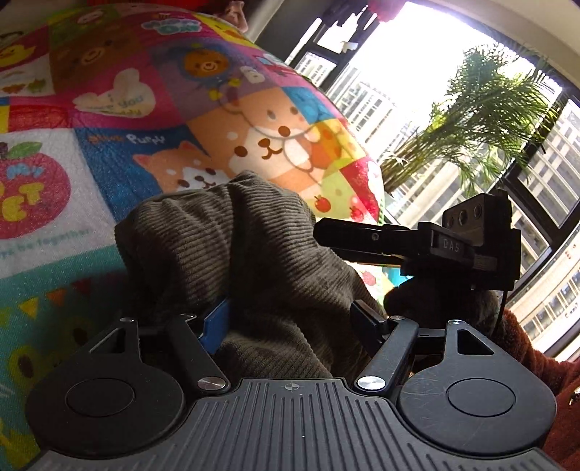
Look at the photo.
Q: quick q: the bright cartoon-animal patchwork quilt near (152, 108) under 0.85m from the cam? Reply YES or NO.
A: YES
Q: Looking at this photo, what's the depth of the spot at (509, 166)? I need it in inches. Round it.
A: Its depth is about 59in.
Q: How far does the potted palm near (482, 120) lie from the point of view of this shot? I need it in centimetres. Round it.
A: It's 143cm away.
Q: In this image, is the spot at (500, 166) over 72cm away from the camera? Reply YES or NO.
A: YES
